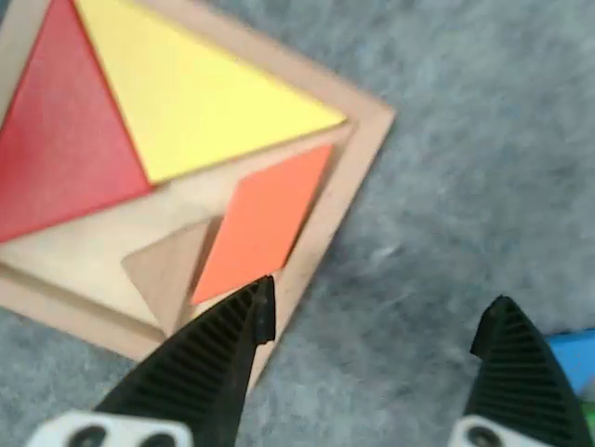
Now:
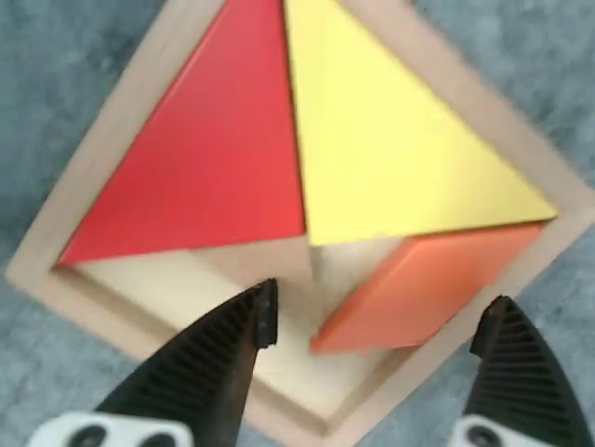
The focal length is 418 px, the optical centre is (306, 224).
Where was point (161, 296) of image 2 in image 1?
[55, 263]
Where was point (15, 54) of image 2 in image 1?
out of view
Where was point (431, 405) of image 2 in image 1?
[323, 326]
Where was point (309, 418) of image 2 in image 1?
hidden
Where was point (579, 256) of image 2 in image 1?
[402, 162]
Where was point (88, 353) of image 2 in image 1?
[4, 330]
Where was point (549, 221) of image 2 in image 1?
[355, 131]
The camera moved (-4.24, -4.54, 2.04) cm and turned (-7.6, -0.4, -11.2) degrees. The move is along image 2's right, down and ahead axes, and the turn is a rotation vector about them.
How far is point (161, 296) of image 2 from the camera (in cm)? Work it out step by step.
Same point in image 1: (55, 263)
Lens distortion: small
With the camera's turn undone = (55, 263) rotated by (7.6, 0.4, 11.2) degrees = (61, 159)
Disparity in y = 159 - 296 = -137 px
Pixels from centre = 159 - 224 = -65 px
Depth = (focal length * move down - pixels from centre * move ahead) / disparity = (418 * (-4.54) - (-65) * 2.04) / (-137) = (-1897.72 - (-132.6)) / (-137) = -1765.12 / (-137) = 12.9 cm
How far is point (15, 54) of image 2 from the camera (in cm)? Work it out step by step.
Same point in image 1: out of view, so can't triangulate
Depth by eye: about 10.5 cm
